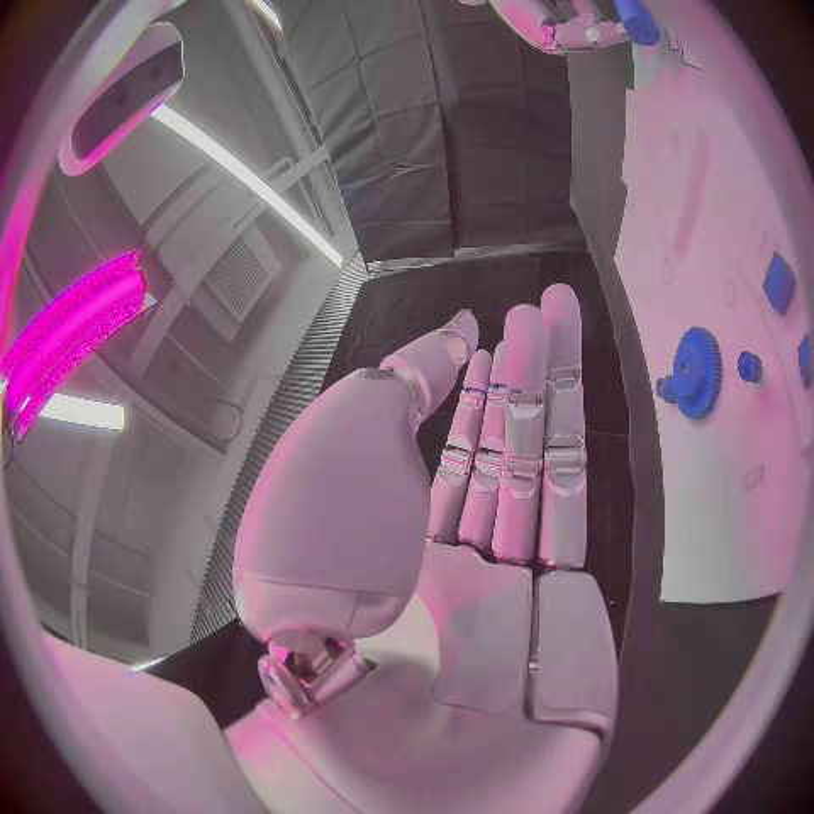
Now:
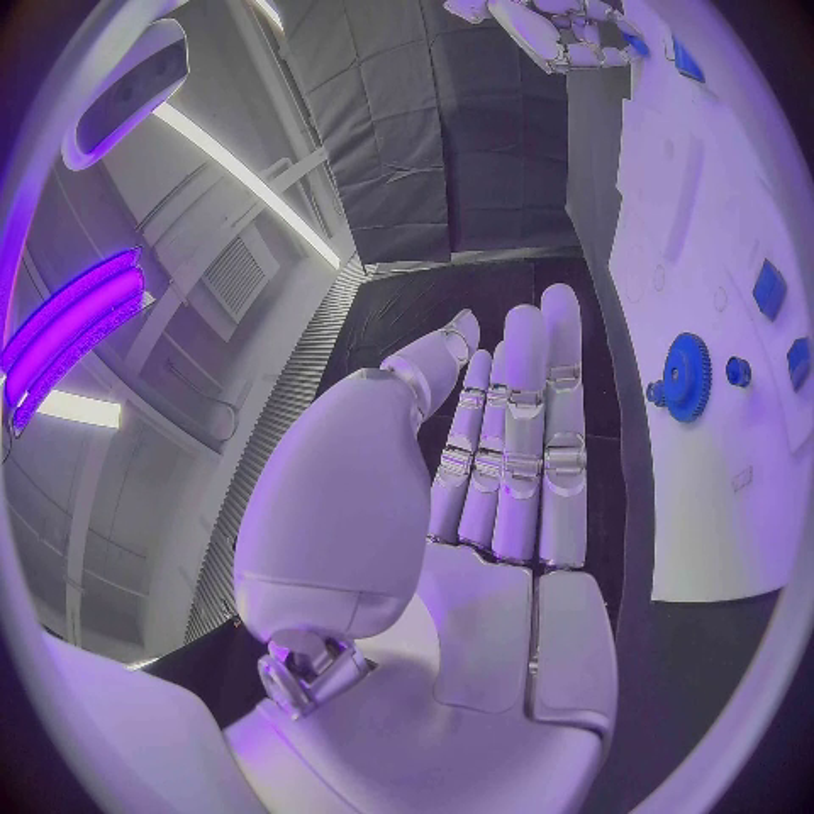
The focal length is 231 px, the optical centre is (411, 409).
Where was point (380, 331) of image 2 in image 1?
[384, 329]
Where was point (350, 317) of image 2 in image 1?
[353, 316]
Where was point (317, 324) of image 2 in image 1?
[321, 323]
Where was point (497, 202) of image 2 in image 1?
[500, 197]
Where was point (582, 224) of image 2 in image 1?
[586, 218]
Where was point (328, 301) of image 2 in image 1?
[331, 299]
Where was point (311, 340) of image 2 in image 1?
[314, 338]
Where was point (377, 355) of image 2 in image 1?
[379, 353]
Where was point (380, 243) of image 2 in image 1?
[382, 240]
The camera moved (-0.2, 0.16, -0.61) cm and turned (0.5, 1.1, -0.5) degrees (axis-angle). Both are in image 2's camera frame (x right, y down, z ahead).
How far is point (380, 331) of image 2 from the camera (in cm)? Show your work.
Match in image 1: (384, 329)
Lens distortion: too large to triangulate
Depth ≈ 116.8 cm
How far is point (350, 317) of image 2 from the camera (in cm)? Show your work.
Match in image 1: (353, 316)
Lens distortion: too large to triangulate
Depth ≈ 133.8 cm
